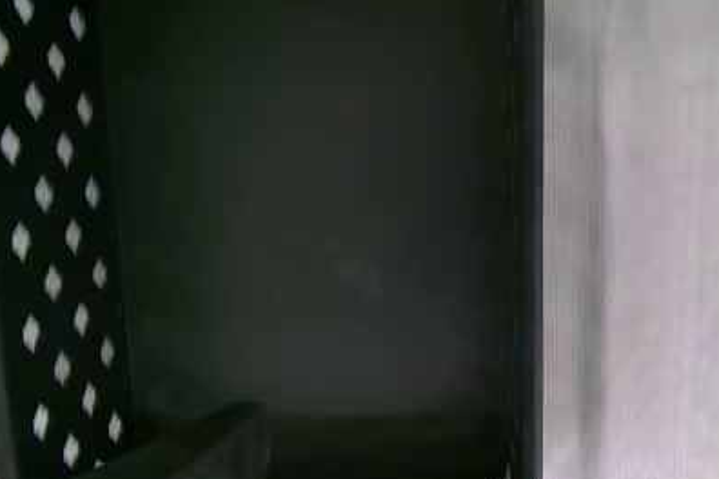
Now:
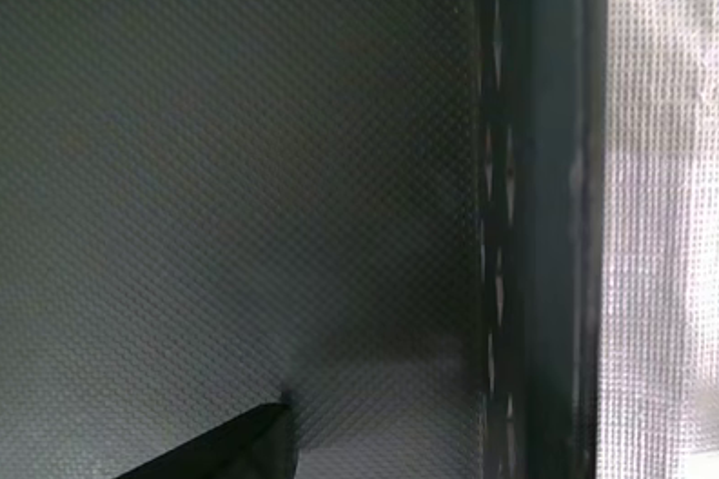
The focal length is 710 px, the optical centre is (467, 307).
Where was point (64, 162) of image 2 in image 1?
[301, 65]
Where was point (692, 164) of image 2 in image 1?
[605, 68]
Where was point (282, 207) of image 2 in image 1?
[405, 88]
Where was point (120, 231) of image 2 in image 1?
[325, 100]
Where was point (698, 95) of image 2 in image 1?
[607, 34]
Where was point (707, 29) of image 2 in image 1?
[610, 4]
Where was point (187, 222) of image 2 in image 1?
[358, 95]
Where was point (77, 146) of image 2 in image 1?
[308, 57]
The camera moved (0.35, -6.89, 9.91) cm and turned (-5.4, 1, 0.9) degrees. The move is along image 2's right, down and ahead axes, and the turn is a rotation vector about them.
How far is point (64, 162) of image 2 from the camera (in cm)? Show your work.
In image 1: (301, 65)
Lens distortion: small
With the camera's turn undone = (301, 65) rotated by (5.4, -1, -0.9) degrees = (277, -11)
Parallax in x = 277 - 64 = 213 px
Pixels from centre = 277 - 467 = -190 px
Depth = (focal length · move right - pixels from centre · move ahead) / parallax = (710 · 0.35 - (-190) · 9.91) / 213 = (248.5 - (-1882.9)) / 213 = 2131.4 / 213 = 10.0 cm
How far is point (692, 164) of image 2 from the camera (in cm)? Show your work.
In image 1: (605, 68)
Lens distortion: small
With the camera's turn undone = (605, 68) rotated by (5.4, -1, -0.9) degrees = (593, -10)
Parallax in y = -10 - 164 = -174 px
Pixels from centre = -10 - 307 = -317 px
Depth = (focal length · move down - pixels from centre · move ahead) / parallax = (710 · (-6.89) - (-317) · 9.91) / (-174) = (-4891.9 - (-3141.47)) / (-174) = -1750.43 / (-174) = 10.1 cm
